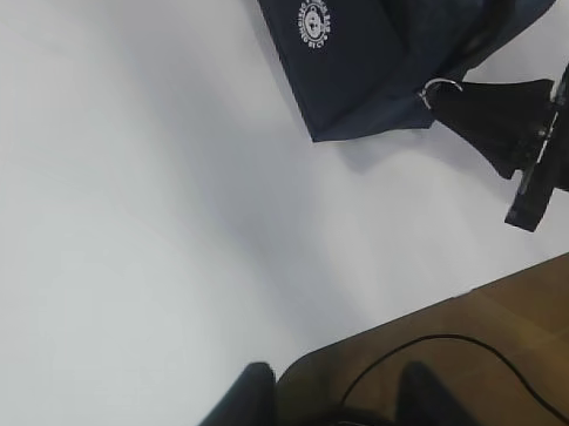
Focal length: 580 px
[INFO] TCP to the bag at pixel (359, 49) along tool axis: 12.7 inches.
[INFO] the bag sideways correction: Right: 0.7 inches.
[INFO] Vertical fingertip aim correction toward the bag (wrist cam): Up.
